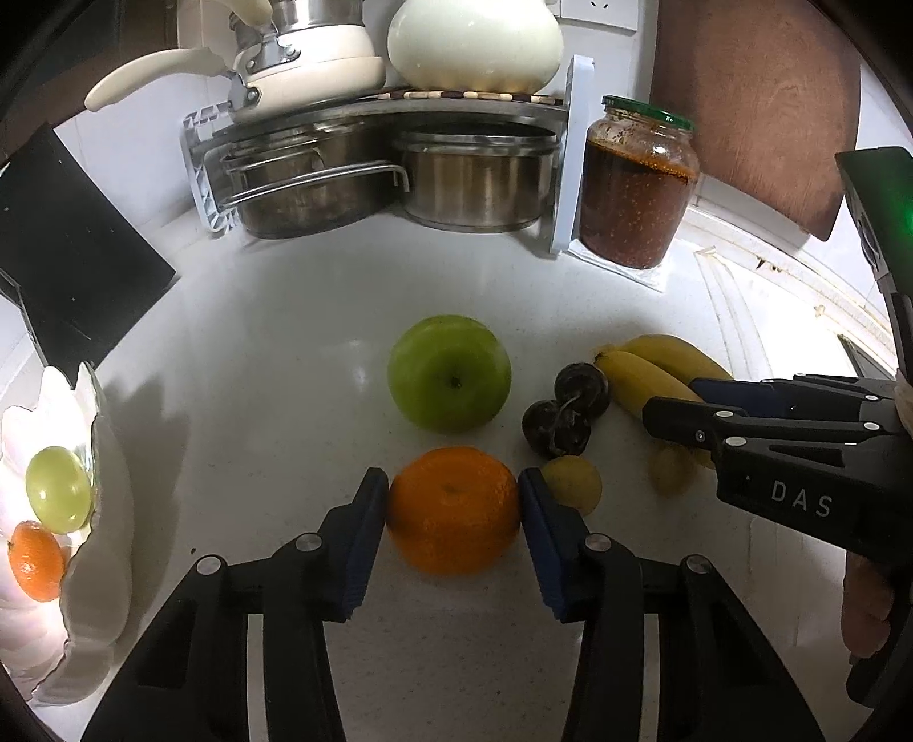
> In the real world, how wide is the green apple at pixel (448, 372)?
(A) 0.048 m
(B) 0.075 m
(A) 0.048 m
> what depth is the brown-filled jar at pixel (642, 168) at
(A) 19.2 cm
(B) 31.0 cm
(A) 19.2 cm
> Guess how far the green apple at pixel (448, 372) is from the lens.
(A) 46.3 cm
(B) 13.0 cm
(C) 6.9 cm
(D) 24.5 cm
(B) 13.0 cm
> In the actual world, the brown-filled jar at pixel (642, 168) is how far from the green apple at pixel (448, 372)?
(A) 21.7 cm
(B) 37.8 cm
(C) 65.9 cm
(A) 21.7 cm
